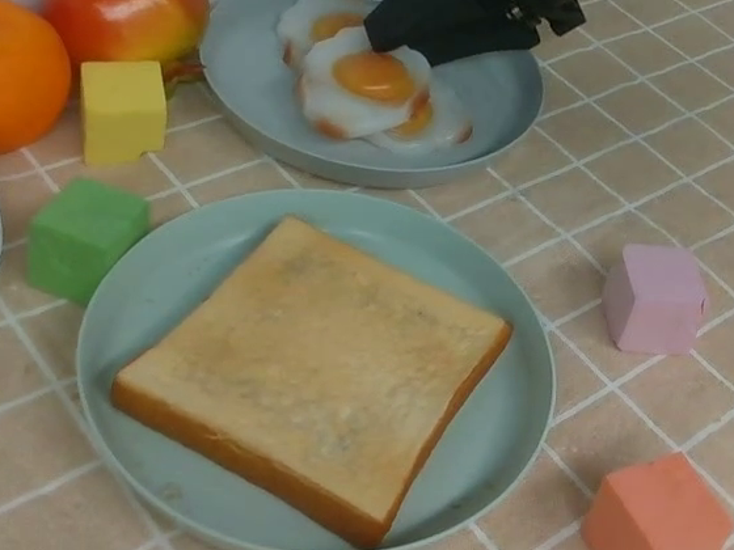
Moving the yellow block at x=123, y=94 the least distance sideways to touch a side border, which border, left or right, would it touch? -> Left.
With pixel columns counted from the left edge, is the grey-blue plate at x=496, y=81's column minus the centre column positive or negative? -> Positive.
